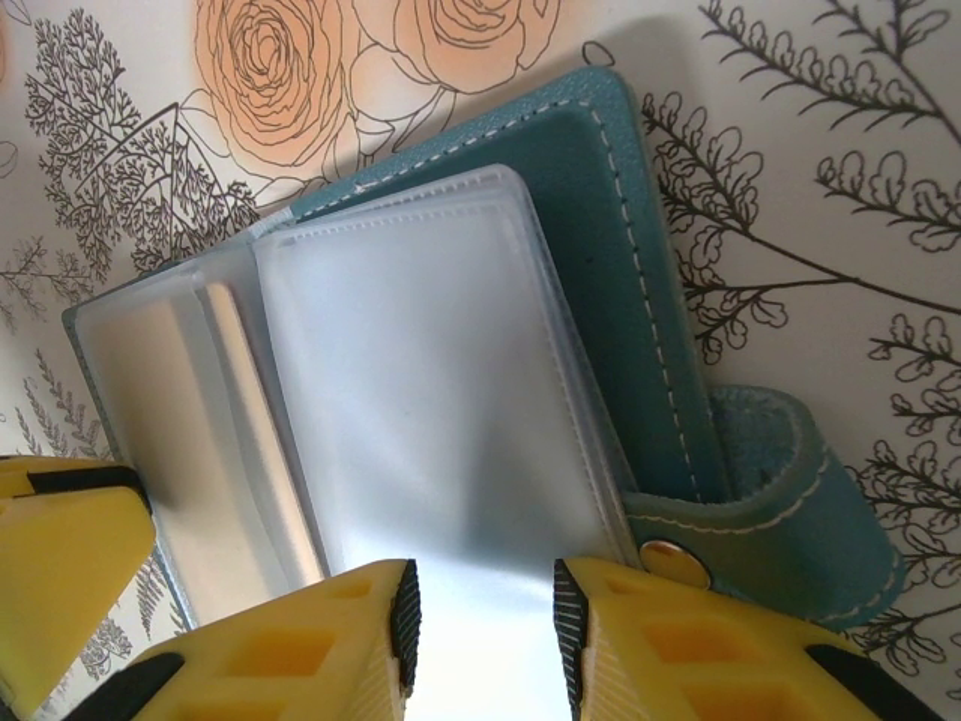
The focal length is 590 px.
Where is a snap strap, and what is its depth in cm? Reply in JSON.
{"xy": [783, 509], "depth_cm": 6.8}
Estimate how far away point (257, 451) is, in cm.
12.4
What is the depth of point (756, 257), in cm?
7.0
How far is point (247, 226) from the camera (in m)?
0.114
